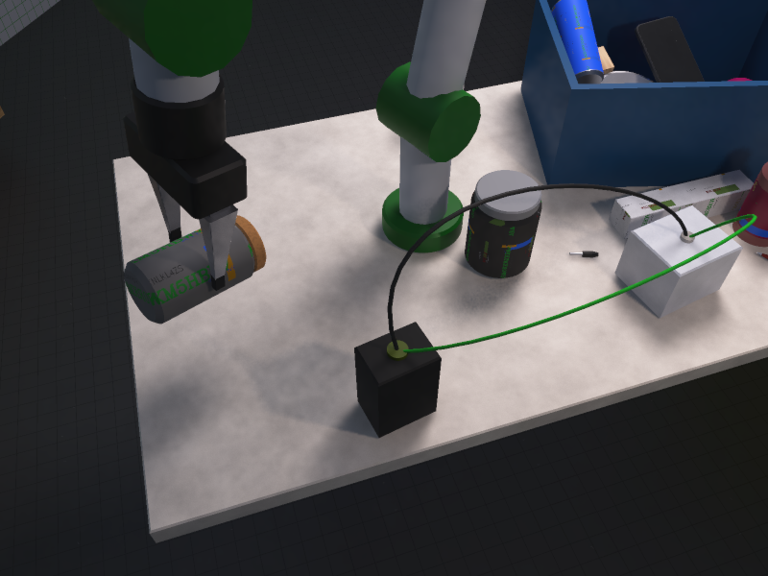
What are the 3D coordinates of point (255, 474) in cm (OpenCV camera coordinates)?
(-13.6, 19.8, 72.2)

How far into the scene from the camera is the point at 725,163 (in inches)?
38.90

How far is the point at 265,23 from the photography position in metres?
2.81

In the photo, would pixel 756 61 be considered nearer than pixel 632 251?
No

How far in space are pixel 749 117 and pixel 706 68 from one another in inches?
10.48

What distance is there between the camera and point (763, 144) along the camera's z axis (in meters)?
0.96

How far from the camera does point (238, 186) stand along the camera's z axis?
597 millimetres

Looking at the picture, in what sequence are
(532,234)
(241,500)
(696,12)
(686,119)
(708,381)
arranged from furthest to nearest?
(708,381)
(696,12)
(686,119)
(532,234)
(241,500)

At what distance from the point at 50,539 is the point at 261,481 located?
965 mm

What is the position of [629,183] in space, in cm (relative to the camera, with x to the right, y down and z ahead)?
(36.5, -15.5, 101.2)

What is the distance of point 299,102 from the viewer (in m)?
2.44

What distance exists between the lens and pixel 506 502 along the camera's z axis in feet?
4.83

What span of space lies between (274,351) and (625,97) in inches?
22.19

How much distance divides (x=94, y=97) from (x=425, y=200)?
2016 mm

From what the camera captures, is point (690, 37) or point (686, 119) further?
point (690, 37)

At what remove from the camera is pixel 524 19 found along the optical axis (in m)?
2.82

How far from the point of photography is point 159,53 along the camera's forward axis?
0.47 m
